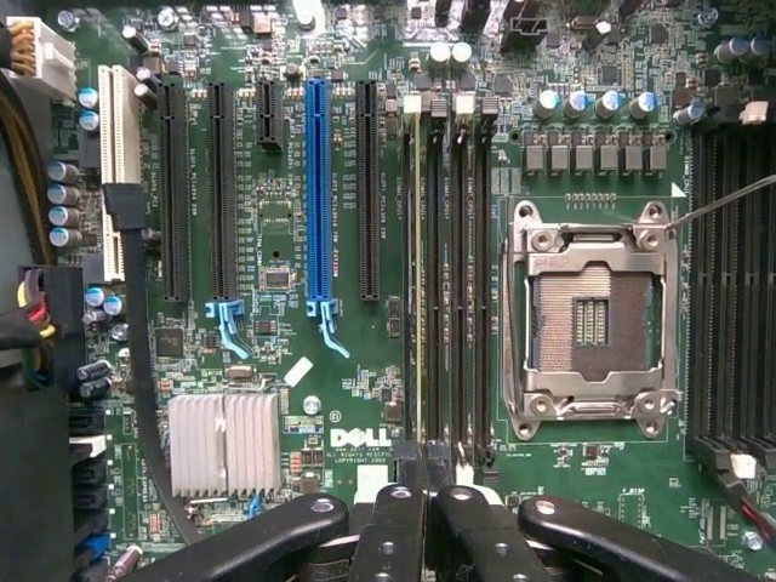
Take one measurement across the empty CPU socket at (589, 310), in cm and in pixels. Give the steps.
True size: about 8.4 cm
Edges: (589, 225), (591, 419)
Size in the image = sqrt((591 - 589)^2 + (419 - 225)^2) = 194 px
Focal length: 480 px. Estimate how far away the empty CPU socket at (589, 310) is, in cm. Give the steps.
Depth = focal length * true size / size in the image = 480 * 8.4 / 194 = 20.8 cm
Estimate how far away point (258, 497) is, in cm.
20.7
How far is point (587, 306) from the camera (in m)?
0.206
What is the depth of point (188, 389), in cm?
21.0
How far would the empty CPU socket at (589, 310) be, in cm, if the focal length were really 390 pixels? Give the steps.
Depth = focal length * true size / size in the image = 390 * 8.4 / 194 = 16.9 cm
